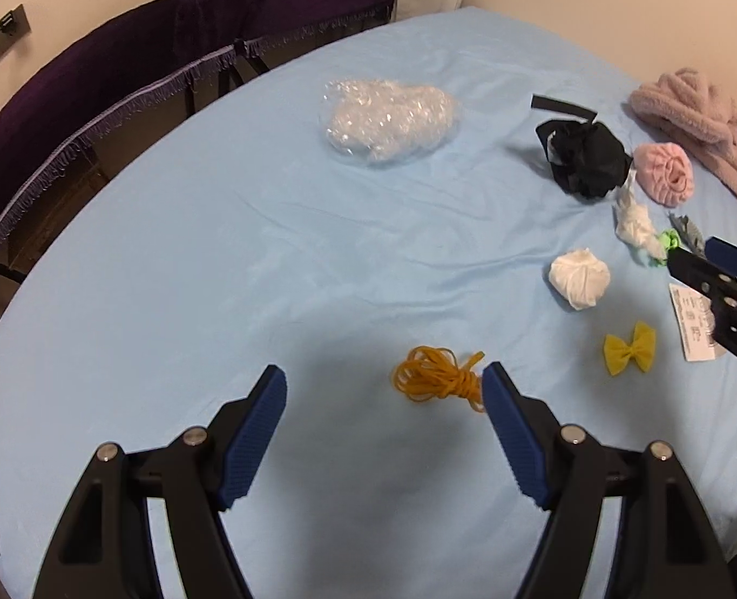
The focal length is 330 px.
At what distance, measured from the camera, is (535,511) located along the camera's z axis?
0.176 meters

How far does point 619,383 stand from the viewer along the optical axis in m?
0.207

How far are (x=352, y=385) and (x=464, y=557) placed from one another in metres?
0.148

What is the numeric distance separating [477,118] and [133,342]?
1.438 ft

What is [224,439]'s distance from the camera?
0.247 ft

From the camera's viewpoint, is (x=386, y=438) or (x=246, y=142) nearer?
(x=386, y=438)

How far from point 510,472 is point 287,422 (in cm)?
15.7

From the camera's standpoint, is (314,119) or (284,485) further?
(314,119)

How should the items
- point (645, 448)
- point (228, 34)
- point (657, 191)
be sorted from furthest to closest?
1. point (228, 34)
2. point (657, 191)
3. point (645, 448)

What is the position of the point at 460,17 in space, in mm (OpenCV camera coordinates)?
(209, -663, 547)

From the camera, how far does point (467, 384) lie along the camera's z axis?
0.212m

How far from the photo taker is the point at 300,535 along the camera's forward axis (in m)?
0.178

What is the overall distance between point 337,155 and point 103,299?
0.284 meters

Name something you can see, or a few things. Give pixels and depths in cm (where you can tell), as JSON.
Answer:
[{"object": "dark purple fringed cover", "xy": [111, 73]}, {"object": "light blue sheet", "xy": [192, 257], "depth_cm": 26.9}]

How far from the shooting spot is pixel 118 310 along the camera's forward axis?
0.249 meters

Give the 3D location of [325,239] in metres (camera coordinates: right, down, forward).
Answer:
(-0.036, -0.050, 0.270)

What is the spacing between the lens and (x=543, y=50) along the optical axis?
1.556 feet

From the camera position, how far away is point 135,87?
0.385 metres
